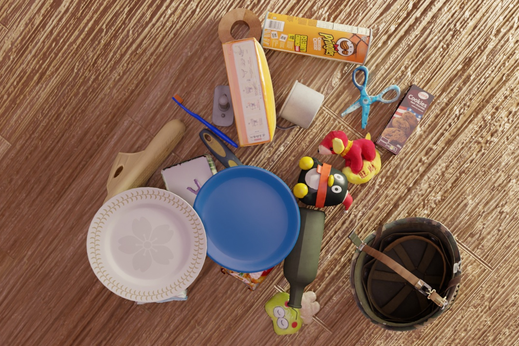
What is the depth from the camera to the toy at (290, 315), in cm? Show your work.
Edges: (264, 307), (319, 307)
Physical span across the view ≈ 12.0 cm
Span in pixels = 319 − 264 = 55 px
Focal length ≈ 440 px
Depth = focal length × physical span / span in pixels = 440 × 12.0 / 55 = 96.0 cm
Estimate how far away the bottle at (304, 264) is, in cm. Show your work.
Edges: (310, 209), (294, 307)
Physical span across the view ≈ 21.0 cm
Span in pixels = √((310 − 294)² + (307 − 209)²) = 99 px
Depth = focal length × physical span / span in pixels = 440 × 21.0 / 99 = 93.3 cm
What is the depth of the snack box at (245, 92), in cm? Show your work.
Edges: (242, 39), (260, 144)
Physical span across the view ≈ 21.3 cm
Span in pixels = √((260 − 242)² + (144 − 39)²) = 107 px
Depth = focal length × physical span / span in pixels = 440 × 21.3 / 107 = 87.6 cm
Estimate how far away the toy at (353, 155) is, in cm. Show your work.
Edges: (319, 153), (379, 153)
Physical span across the view ≈ 12.6 cm
Span in pixels = 379 − 319 = 60 px
Depth = focal length × physical span / span in pixels = 440 × 12.6 / 60 = 92.4 cm
